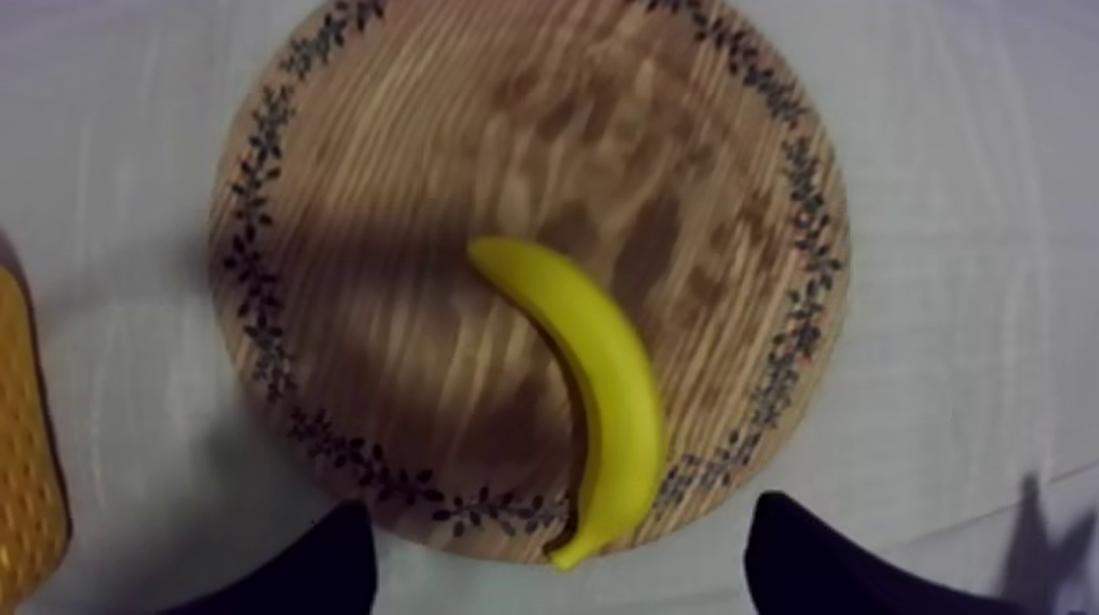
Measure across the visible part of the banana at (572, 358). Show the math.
Actual span ≈ 14.0 cm
Opposite edges: (543, 248), (620, 537)
Apparent span = √((620 - 543)² + (537 - 248)²) = 299 px
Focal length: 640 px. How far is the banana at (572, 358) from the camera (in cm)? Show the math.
Depth = focal length × actual span / apparent span = 640 × 14.0 / 299 = 30.0 cm
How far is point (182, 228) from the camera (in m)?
0.29
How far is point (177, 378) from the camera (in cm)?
29.3
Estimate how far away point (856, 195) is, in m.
0.32
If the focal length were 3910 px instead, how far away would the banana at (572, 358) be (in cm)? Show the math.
Depth = focal length × actual span / apparent span = 3910 × 14.0 / 299 = 183.1 cm
